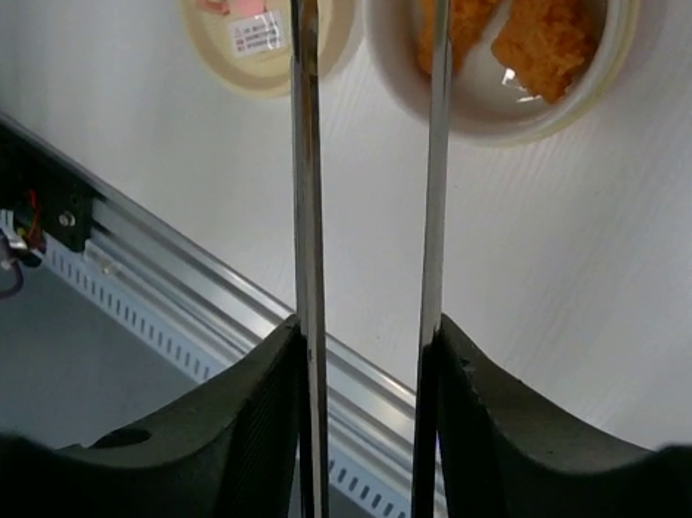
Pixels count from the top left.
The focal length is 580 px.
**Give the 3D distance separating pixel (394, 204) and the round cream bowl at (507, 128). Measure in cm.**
It comes to 11.3 cm.

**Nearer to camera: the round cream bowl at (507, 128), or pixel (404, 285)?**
The round cream bowl at (507, 128), I think.

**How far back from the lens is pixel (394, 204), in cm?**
The depth is 34.4 cm.

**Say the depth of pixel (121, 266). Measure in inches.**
It's roughly 20.1 in from the lens.

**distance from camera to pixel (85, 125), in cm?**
I'd estimate 47.1 cm.

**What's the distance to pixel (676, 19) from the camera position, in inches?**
Estimated at 9.2 in.

